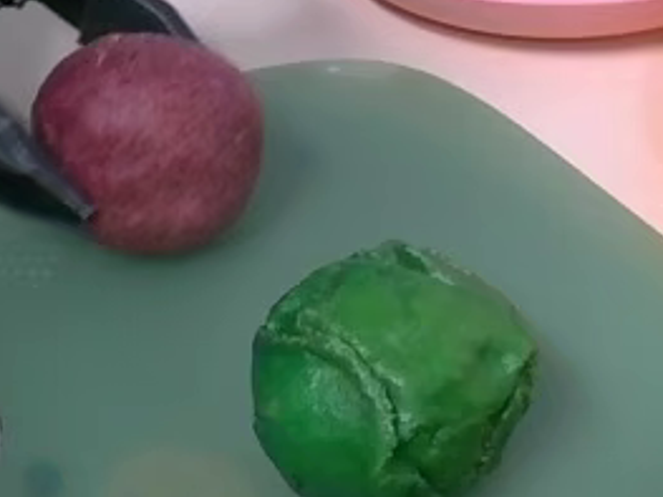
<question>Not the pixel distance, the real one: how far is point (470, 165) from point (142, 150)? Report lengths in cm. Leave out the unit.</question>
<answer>10.5</answer>
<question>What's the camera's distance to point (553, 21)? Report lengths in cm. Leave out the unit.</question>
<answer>35.3</answer>
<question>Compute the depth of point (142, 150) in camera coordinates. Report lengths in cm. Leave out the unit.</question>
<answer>24.5</answer>
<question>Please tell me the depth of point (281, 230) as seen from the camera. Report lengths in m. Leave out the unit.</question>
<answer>0.282</answer>
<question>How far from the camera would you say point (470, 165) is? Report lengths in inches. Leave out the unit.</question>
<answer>12.0</answer>
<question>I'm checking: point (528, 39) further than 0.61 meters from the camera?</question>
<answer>No</answer>
